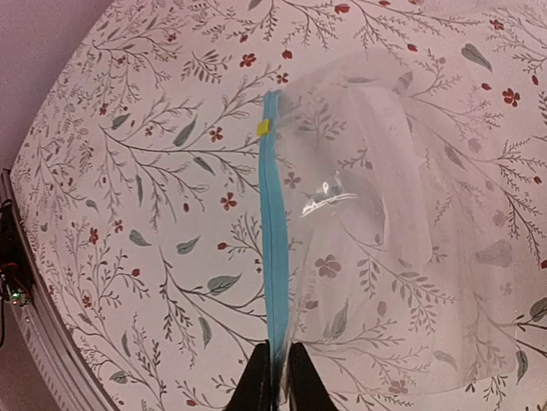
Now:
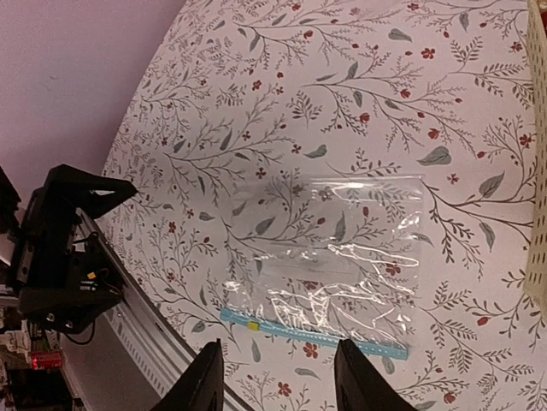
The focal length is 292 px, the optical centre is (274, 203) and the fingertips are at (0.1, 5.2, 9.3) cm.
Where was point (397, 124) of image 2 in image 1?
[456, 190]
